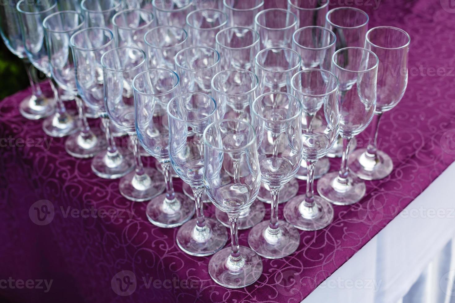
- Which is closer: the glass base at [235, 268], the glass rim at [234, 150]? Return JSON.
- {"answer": "glass rim"}
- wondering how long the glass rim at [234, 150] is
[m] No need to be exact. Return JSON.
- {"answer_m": 0.06}
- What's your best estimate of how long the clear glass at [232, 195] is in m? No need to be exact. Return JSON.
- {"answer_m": 0.19}
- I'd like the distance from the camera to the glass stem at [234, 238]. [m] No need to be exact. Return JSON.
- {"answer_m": 0.93}
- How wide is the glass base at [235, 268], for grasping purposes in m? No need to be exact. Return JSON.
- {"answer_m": 0.06}
